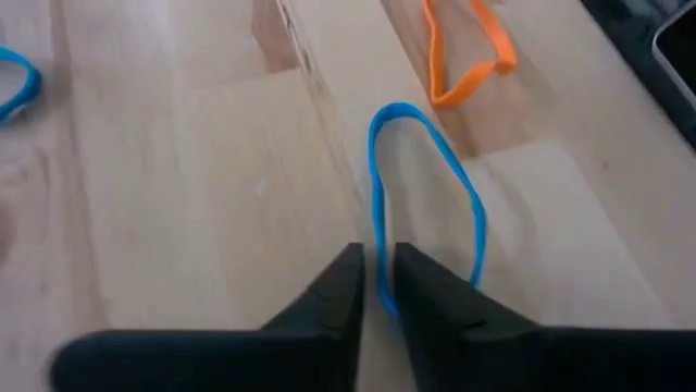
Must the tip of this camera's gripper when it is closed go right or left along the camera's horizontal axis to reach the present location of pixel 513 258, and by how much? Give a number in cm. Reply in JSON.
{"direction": "right", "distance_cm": 4.4}

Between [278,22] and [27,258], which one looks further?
[278,22]

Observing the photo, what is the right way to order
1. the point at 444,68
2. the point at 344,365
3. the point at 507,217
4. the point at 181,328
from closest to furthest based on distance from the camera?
the point at 344,365, the point at 181,328, the point at 507,217, the point at 444,68

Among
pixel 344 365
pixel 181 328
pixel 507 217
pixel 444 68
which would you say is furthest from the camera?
pixel 444 68

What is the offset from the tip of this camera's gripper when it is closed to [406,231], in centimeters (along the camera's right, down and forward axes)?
(0.8, -0.8, 0.7)

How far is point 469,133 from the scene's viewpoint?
0.132 meters

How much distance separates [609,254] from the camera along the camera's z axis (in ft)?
0.391

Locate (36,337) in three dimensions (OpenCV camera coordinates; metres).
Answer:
(-0.087, 0.038, 0.097)

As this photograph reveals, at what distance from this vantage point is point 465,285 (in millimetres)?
76

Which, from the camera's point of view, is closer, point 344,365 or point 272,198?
point 344,365

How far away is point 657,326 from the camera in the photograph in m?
0.112

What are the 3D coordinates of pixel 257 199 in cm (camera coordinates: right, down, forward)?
(-3.1, 0.0, 11.6)

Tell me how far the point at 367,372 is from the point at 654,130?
146mm

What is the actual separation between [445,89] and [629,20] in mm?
96

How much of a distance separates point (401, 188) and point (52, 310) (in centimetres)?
11.1

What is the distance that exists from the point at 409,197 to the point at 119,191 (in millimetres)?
96

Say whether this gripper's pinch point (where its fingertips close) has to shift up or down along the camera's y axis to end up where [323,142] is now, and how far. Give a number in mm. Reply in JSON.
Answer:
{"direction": "up", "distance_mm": 39}

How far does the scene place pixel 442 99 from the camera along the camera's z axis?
0.131 meters

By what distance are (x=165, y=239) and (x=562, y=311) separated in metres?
0.127

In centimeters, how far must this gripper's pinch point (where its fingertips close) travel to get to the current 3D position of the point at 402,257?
1.7

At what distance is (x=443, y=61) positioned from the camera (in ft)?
0.470

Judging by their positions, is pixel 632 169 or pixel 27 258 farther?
pixel 632 169

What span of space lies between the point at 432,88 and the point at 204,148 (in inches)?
3.40

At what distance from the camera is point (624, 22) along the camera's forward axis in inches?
6.15

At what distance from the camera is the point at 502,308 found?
6.6cm

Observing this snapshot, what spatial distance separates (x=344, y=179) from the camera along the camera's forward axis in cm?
12.1

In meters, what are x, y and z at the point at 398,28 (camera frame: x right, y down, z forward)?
(0.020, -0.072, 0.148)
